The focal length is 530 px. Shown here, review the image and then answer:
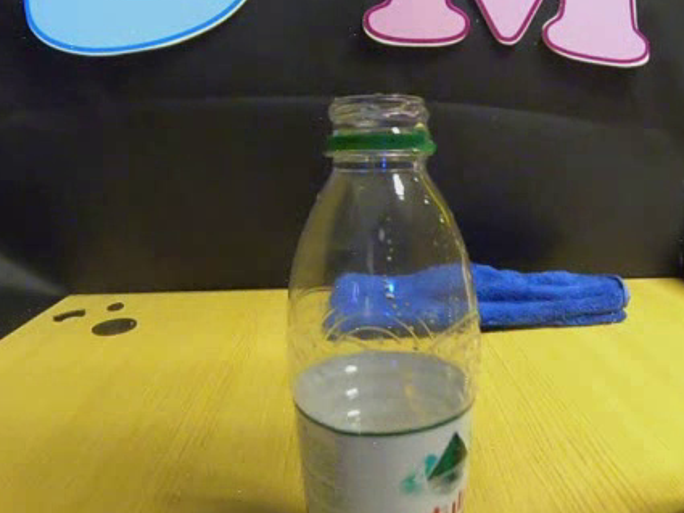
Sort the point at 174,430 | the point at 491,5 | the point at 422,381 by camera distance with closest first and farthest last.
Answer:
the point at 422,381
the point at 174,430
the point at 491,5

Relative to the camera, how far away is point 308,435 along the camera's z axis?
155 mm

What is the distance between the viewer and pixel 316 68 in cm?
51.8

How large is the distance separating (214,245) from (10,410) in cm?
31.8

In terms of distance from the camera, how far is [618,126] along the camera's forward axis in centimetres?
55.7

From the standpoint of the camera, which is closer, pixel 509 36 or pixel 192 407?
pixel 192 407

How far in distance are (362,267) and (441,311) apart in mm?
27

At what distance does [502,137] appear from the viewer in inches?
22.01

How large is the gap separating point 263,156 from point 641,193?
0.482m

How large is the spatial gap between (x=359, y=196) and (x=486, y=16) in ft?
1.587

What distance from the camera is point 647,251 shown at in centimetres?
62.4

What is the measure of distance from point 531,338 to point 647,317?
0.172 meters

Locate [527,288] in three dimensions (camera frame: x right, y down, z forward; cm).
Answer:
(20.1, 3.7, 53.2)

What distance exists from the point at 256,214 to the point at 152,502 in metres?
0.393

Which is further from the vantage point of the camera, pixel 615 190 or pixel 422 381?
pixel 615 190

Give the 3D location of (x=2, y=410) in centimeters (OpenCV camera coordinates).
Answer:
(-28.9, 13.8, 34.7)

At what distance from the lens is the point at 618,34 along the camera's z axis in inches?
20.03

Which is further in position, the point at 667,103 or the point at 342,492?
the point at 667,103

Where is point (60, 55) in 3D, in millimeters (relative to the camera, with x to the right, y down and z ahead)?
(-319, -268, 483)

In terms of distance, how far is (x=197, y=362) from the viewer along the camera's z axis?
1.445 ft

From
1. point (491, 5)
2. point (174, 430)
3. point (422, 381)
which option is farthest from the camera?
point (491, 5)

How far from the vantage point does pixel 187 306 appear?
58.1 cm

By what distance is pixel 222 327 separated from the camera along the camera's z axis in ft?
1.704
